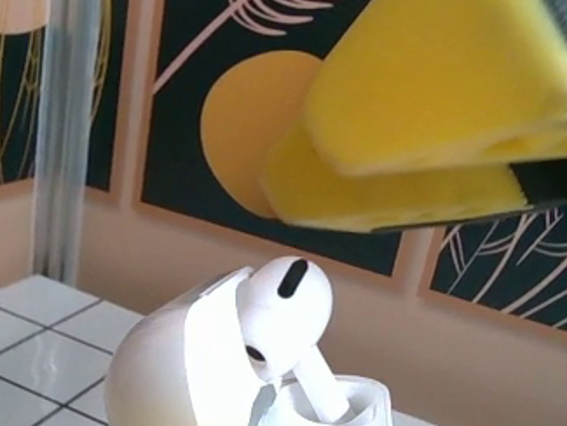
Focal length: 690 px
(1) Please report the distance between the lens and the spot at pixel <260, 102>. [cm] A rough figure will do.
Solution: 74 centimeters
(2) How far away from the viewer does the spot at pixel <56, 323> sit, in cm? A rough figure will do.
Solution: 72 centimeters
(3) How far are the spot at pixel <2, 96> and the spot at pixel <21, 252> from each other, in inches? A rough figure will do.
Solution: 8 inches
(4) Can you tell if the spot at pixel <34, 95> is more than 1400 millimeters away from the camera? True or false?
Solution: false
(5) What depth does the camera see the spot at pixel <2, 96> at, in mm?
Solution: 738 millimeters
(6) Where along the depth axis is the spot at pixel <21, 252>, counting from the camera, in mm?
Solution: 828 millimeters
